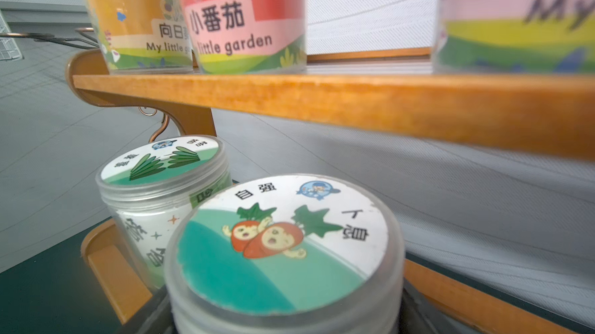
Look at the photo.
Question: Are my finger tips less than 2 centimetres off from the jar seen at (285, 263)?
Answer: no

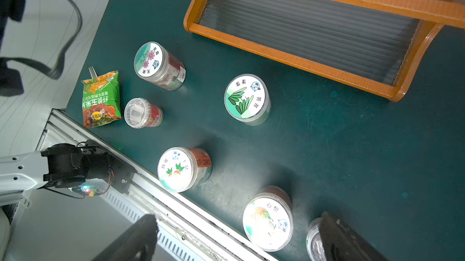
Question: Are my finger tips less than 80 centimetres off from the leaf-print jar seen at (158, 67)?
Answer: yes

